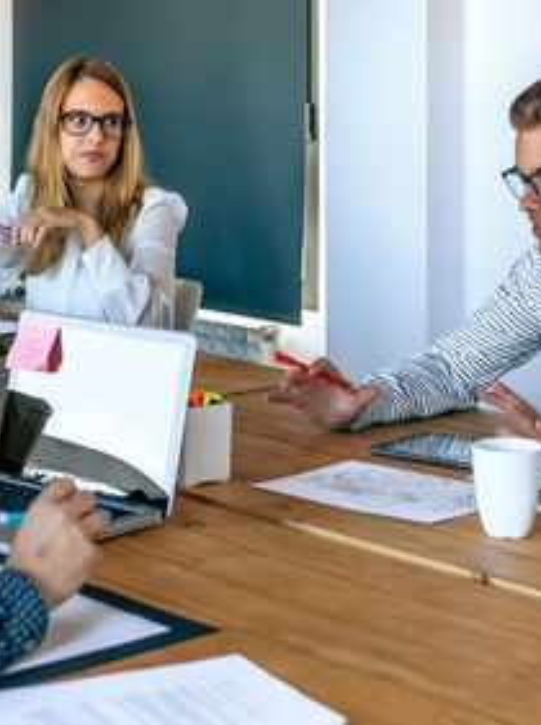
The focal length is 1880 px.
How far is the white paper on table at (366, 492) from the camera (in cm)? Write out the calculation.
Edges: (274, 479), (473, 514)
Real span ≈ 27.2 cm
Span in pixels = sqrt((473 - 274)^2 + (514 - 479)^2) = 202 px
Depth = focal length * real span / span in pixels = 1880 * 27.2 / 202 = 253.1 cm
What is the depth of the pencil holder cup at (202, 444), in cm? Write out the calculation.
Edges: (207, 405), (204, 484)
Real span ≈ 10.8 cm
Span in pixels = sqrt((207 - 204)^2 + (484 - 405)^2) = 79 px
Depth = focal length * real span / span in pixels = 1880 * 10.8 / 79 = 257.0 cm
